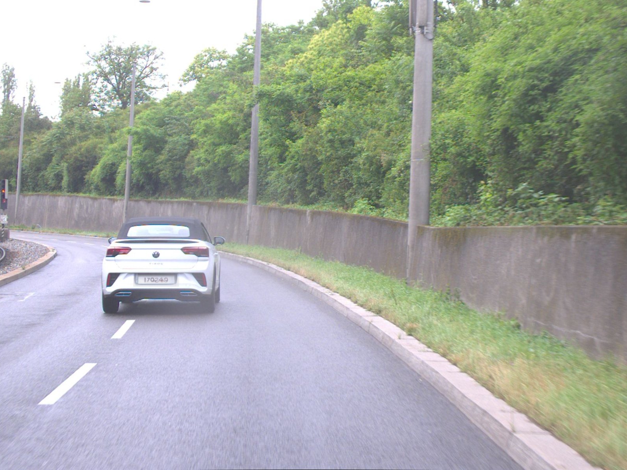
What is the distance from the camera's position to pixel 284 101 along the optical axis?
54.9 m

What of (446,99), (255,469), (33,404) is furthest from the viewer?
(446,99)

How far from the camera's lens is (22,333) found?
1727cm

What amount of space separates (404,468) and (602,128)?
824 cm

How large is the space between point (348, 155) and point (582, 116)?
2565cm

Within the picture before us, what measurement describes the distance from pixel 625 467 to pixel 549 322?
7.49m

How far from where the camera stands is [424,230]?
79.8ft

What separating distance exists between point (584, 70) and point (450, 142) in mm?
7256

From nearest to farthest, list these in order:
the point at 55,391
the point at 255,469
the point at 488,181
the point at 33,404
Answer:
the point at 255,469
the point at 33,404
the point at 55,391
the point at 488,181

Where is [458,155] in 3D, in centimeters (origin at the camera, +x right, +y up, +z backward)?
(276, 150, -2560)

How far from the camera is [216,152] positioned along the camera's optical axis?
73926mm

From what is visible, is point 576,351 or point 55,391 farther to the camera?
point 576,351

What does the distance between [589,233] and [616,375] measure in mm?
2909

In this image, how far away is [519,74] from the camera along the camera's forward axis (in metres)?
19.7

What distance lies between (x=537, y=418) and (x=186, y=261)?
1142cm

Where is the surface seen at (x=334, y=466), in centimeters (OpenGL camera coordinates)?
(13, -141, -821)

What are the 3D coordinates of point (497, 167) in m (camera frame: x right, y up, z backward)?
(3.31, 1.20, -24.17)

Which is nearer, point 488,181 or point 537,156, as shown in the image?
point 537,156

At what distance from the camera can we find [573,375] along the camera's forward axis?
36.0ft

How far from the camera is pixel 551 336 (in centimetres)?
1418

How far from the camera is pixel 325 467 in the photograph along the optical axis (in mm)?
8171

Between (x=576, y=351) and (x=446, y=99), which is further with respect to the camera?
(x=446, y=99)

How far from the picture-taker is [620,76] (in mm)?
15432
